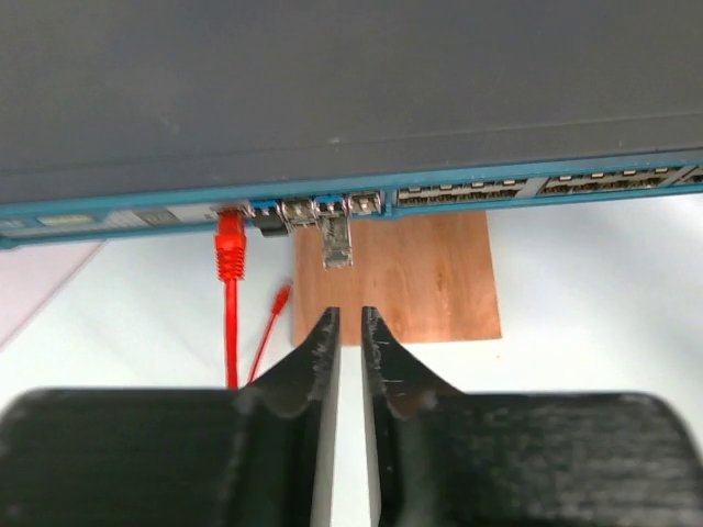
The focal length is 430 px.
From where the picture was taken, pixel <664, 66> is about 18.6 centimetres away.
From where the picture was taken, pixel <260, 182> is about 18.4 centimetres away.
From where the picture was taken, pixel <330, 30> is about 20.2 centimetres away.
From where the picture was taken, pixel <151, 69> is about 20.2 centimetres away.
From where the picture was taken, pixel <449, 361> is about 45.3 centimetres away.
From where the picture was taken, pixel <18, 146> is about 19.5 centimetres away.
